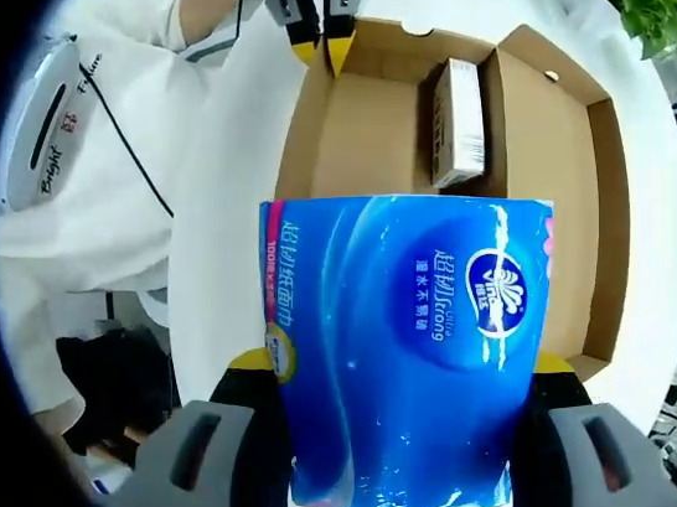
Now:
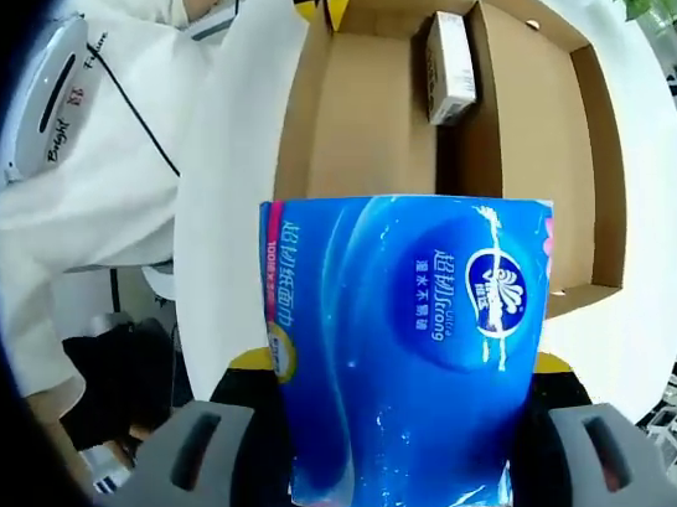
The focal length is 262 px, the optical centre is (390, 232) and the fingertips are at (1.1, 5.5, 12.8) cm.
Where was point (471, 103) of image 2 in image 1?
[479, 175]
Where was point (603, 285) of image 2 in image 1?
[596, 358]
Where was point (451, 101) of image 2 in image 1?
[457, 172]
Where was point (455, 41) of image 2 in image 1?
[467, 93]
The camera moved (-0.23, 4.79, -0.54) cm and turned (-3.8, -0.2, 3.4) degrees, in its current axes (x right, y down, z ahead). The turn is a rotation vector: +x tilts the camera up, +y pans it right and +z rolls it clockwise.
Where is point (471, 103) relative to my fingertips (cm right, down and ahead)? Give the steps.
Match in image 1: (479, 175)
Lens distortion: too large to triangulate
Depth ≈ 20.6 cm
Right of the camera ≈ 7.3 cm
Down from the camera ≈ -11.6 cm
Offset = (right, down, depth) − fingertips = (7.3, -11.6, 20.6) − (1.1, 5.5, 12.8) = (6.2, -17.1, 7.8) cm
Between the fingers? no
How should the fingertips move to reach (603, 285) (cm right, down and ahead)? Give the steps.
Match in image 1: (596, 358)
Lens distortion: too large to triangulate
Depth ≈ 20.2 cm
Right of the camera ≈ 22.2 cm
Down from the camera ≈ 5.6 cm
Offset = (right, down, depth) − fingertips = (22.2, 5.6, 20.2) − (1.1, 5.5, 12.8) = (21.1, 0.1, 7.4) cm
Between the fingers? no
